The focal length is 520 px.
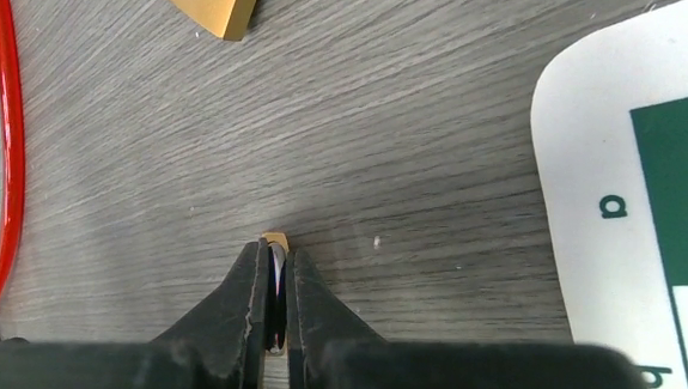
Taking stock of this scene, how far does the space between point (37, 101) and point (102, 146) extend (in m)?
0.083

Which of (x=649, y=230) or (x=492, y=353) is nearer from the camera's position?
(x=492, y=353)

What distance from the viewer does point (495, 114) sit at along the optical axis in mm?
132

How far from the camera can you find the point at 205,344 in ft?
0.257

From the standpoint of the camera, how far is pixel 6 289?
1.271ft

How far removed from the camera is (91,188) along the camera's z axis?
27.0cm

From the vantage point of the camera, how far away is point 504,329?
13.9 cm

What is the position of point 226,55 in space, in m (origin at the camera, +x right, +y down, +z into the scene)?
(-0.044, -0.051, 0.188)

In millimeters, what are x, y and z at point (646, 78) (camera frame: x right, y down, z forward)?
(61, -23, 111)

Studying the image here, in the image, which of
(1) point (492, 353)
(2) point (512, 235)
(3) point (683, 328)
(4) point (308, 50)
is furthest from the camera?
(4) point (308, 50)

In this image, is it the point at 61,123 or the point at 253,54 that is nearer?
the point at 253,54

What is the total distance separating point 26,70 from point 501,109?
0.297 meters

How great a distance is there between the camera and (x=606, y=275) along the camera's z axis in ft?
0.397

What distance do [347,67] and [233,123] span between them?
0.055 meters

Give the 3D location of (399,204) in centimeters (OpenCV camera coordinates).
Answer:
(1.5, 0.3, 15.3)

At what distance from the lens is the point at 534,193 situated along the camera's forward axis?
12.9cm

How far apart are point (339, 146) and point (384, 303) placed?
0.050m

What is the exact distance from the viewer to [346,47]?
0.511 feet

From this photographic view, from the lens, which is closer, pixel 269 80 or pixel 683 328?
pixel 683 328

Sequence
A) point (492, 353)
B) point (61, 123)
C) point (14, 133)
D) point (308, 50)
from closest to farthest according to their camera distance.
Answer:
1. point (492, 353)
2. point (308, 50)
3. point (61, 123)
4. point (14, 133)

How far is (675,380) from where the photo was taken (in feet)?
0.380

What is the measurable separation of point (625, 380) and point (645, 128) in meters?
0.092
